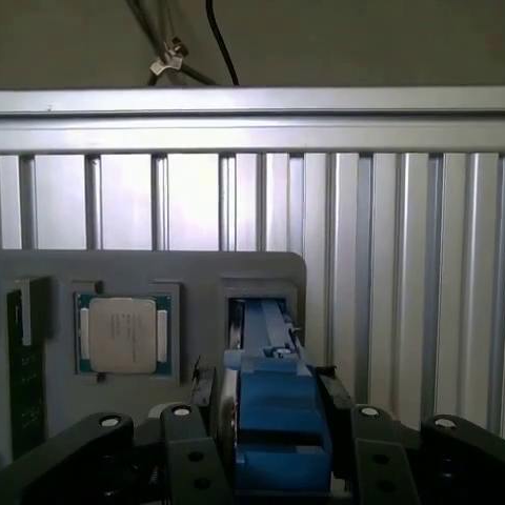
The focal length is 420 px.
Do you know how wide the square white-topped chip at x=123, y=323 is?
Around 3.6 centimeters
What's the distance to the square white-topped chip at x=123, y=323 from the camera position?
Around 22.4 centimeters
